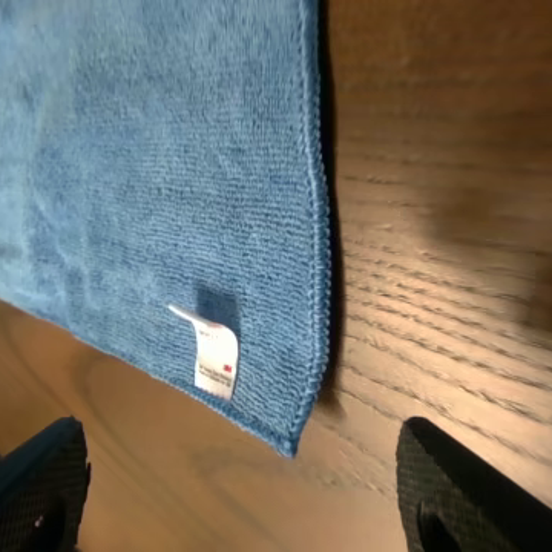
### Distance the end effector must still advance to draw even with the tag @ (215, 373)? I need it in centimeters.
around 7.3 cm

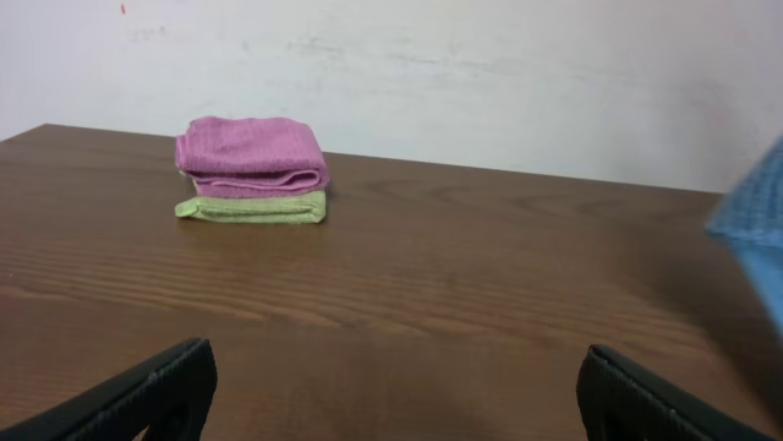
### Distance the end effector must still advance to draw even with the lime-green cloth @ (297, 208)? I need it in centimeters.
around 32.9 cm

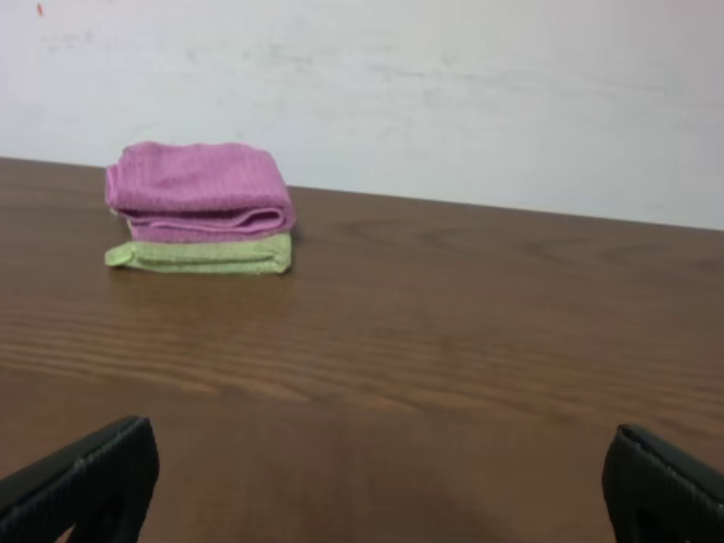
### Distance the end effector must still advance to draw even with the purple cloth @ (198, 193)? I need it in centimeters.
around 34.4 cm

